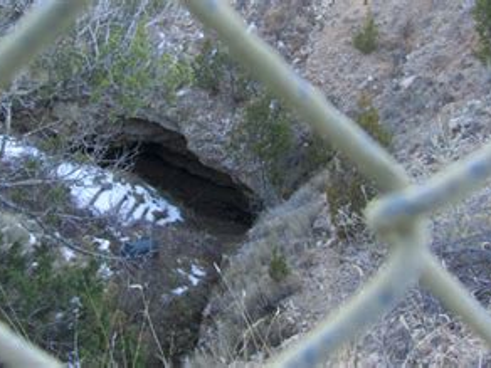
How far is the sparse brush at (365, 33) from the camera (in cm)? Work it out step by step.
Edges: (369, 12), (369, 53)
Real span parallel to the image plane ≈ 38.6 cm
Apparent span = 53 - 12 = 41 px
Focal length ≈ 1070 px
Distance from the camera = focal length × real span / apparent span = 1070 × 38.6 / 41 = 1007.4 cm
